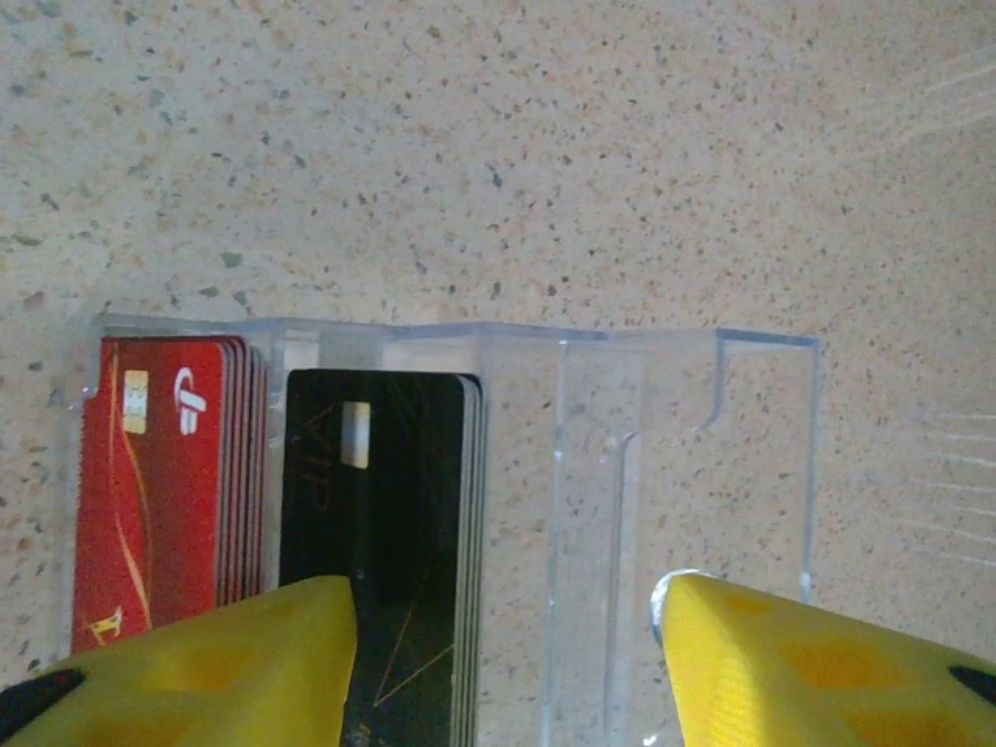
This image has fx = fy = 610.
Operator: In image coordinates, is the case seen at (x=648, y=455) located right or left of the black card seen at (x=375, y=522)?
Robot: right
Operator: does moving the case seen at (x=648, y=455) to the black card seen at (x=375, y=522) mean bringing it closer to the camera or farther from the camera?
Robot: closer
